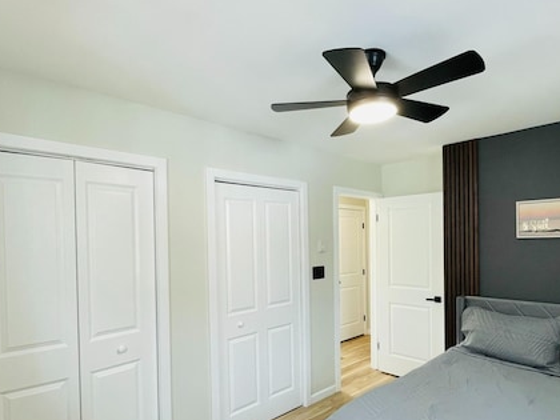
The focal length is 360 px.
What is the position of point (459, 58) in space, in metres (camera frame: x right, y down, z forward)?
(0.66, -0.55, 1.33)

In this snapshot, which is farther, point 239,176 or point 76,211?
point 239,176

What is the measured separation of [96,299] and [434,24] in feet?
7.21

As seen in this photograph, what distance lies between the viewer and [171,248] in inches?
94.3

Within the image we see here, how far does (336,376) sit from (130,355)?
6.66 feet

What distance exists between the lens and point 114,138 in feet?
7.35

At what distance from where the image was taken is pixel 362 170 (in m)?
3.83

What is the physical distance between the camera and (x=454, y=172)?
3.30 meters

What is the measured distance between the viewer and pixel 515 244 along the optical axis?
2.91 meters

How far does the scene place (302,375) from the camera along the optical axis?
3.08m

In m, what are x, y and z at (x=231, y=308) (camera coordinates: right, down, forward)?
(-0.36, 0.77, 2.69)

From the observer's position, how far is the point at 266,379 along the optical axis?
9.36ft

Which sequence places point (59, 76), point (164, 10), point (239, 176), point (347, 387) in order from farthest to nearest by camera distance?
1. point (347, 387)
2. point (239, 176)
3. point (59, 76)
4. point (164, 10)

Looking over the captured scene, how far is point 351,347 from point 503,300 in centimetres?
247

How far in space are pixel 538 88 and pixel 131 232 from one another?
2607 millimetres

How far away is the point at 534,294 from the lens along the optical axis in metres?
2.76

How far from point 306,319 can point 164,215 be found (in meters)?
1.56

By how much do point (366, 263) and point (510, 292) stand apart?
2.79 meters

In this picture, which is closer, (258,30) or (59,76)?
(258,30)

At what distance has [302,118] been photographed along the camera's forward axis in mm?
2575

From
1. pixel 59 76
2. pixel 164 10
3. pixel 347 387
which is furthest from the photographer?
pixel 347 387

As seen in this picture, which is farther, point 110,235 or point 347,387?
point 347,387

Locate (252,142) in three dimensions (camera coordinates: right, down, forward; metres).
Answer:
(-0.20, -0.52, 2.91)
